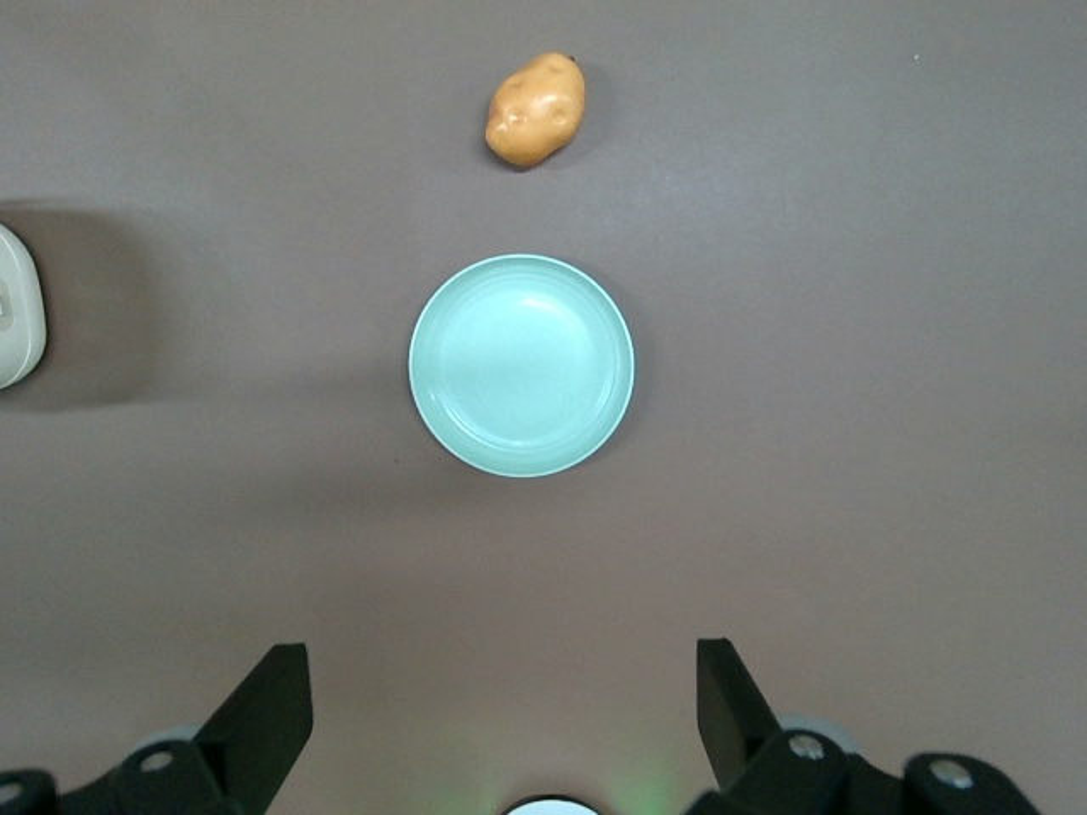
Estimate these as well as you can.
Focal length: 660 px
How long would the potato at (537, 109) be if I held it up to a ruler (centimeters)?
9.3 centimeters

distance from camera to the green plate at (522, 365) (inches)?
23.2 inches

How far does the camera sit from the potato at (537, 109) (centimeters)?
50.5 centimeters

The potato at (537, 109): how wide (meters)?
0.066 meters

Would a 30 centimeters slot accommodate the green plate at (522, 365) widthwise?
Yes

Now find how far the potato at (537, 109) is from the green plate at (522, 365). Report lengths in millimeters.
211 millimeters

